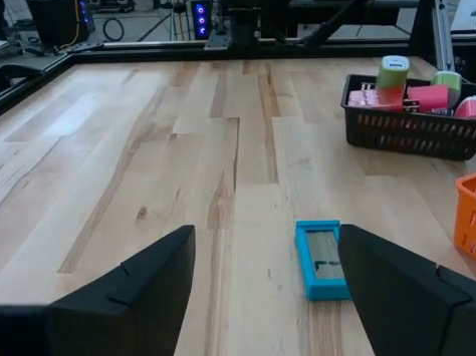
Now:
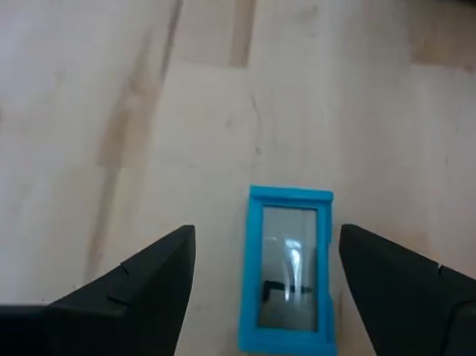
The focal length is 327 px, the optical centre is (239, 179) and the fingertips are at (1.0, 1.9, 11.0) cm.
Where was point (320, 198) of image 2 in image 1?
[333, 223]
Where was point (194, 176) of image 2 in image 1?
[262, 229]
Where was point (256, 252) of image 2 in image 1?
[307, 250]
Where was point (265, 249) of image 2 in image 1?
[311, 249]
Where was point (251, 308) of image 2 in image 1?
[310, 273]
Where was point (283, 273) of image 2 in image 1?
[323, 257]
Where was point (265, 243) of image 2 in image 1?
[310, 246]
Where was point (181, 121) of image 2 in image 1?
[249, 207]
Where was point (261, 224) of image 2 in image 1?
[306, 238]
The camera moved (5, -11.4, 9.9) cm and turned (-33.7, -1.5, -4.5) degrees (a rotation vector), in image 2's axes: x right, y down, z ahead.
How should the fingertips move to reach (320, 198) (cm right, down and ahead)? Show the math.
Same point in image 1: (333, 223)
Lens distortion: small
Without the rotation = (333, 223) rotated by (33.7, 1.5, 4.5) degrees = (356, 28)
Parallax in y = 28 - 198 = -170 px
Pixels from centre = 28 - 179 = -151 px
Depth = (focal length * move down - pixels from centre * move ahead) / parallax = (327 * (-11.4) - (-151) * 9.9) / (-170) = (-3727.8 - (-1494.9)) / (-170) = -2232.9 / (-170) = 13.1 cm
Right of the camera = (x - centre x) * depth / focal length = (320 - 239) * 13.1 / 327 = 3.2 cm
Down from the camera = (y - centre y) * depth / focal length = (198 - 179) * 13.1 / 327 = 0.8 cm
Offset = (right, down, depth) - fingertips = (3.2, 0.8, 13.1) - (1.0, 1.9, 11.0) = (2.2, -1.1, 2.1) cm
Is that point where the fingertips would close? no
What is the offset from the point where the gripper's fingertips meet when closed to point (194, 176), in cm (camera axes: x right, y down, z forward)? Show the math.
Same point in image 1: (262, 229)
Lens distortion: small
Without the rotation = (262, 229) rotated by (33.7, 1.5, 4.5) degrees = (277, 29)
Parallax in y = 29 - 176 = -147 px
Pixels from centre = 29 - 179 = -150 px
Depth = (focal length * move down - pixels from centre * move ahead) / parallax = (327 * (-11.4) - (-150) * 9.9) / (-147) = (-3727.8 - (-1485)) / (-147) = -2242.8 / (-147) = 15.3 cm
Right of the camera = (x - centre x) * depth / focal length = (194 - 239) * 15.3 / 327 = -2.1 cm
Down from the camera = (y - centre y) * depth / focal length = (176 - 179) * 15.3 / 327 = -0.1 cm
Offset = (right, down, depth) - fingertips = (-2.1, -0.1, 15.3) - (1.0, 1.9, 11.0) = (-3.1, -2.0, 4.3) cm
Is that point where the fingertips would close? no
